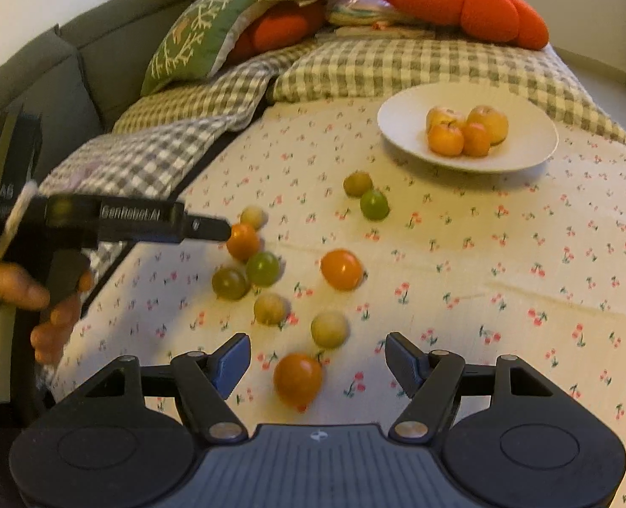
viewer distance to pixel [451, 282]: 9.0 inches
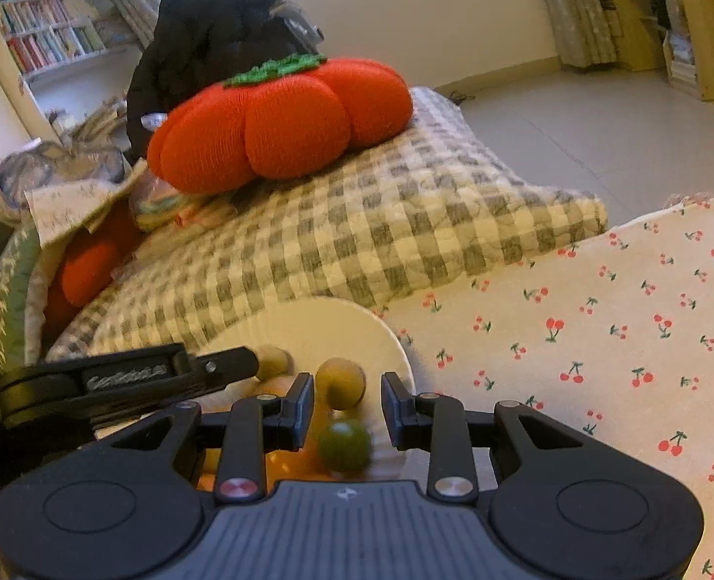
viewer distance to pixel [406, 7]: 61.8 inches
